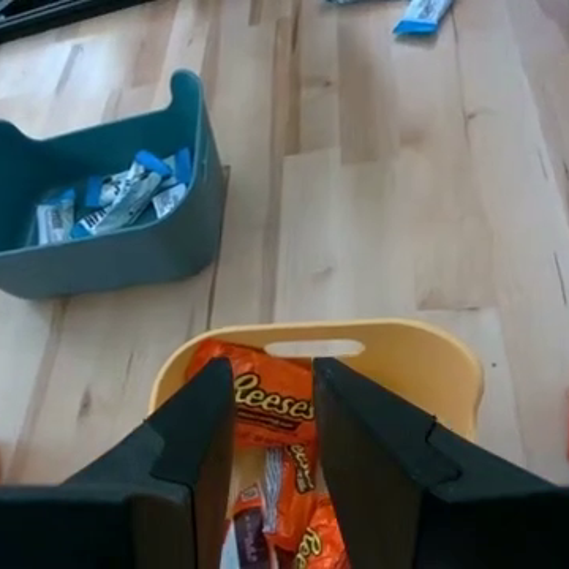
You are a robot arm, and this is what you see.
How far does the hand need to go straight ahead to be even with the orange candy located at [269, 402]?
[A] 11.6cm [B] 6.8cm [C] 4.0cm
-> [A]
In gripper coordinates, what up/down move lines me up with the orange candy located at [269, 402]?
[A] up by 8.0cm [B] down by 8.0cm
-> [B]
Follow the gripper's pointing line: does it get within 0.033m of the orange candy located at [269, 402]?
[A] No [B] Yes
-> [A]
